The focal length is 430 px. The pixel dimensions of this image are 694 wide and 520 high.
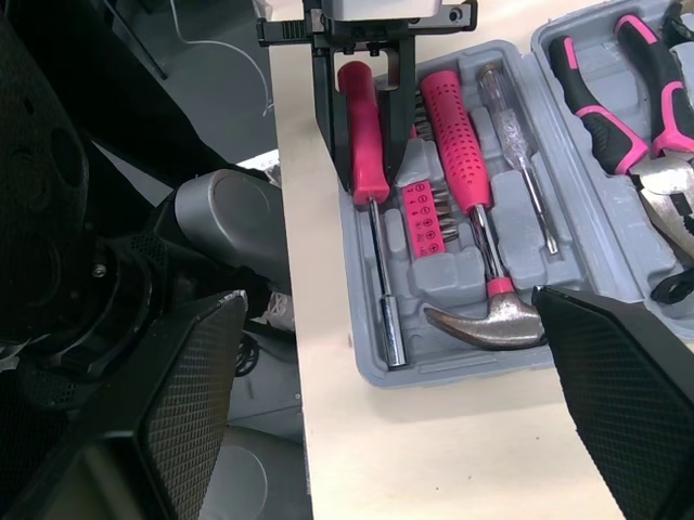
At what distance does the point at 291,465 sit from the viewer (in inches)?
12.57

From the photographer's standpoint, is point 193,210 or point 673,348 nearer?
point 673,348

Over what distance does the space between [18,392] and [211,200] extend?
0.19 meters

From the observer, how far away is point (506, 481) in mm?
185

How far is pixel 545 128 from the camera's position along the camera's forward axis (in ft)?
0.75

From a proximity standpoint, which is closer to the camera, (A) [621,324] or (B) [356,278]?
(A) [621,324]

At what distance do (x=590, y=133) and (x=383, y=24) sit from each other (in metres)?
0.12

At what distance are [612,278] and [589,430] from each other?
0.427 feet

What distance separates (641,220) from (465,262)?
0.266 ft

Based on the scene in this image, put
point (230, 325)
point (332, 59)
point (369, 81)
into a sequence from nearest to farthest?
point (230, 325) → point (332, 59) → point (369, 81)

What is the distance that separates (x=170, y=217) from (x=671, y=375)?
38.4 cm

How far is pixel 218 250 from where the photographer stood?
38.4cm

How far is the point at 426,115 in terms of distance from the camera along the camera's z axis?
0.862 ft

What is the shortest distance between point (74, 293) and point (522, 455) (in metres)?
0.24

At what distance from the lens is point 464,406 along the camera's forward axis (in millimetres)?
204

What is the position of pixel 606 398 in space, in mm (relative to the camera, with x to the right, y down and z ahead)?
(45, 23, 74)

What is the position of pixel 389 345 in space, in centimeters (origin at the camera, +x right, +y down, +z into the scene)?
(2.0, 3.9, 20.7)

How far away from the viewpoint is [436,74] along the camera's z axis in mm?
264

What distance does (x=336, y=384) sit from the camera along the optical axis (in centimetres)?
22.7

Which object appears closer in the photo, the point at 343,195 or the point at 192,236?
the point at 343,195

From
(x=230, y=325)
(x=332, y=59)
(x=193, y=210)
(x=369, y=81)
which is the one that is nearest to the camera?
(x=230, y=325)

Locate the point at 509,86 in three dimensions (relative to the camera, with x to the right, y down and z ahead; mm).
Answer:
(95, -106, 251)

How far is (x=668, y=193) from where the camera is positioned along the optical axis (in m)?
0.20
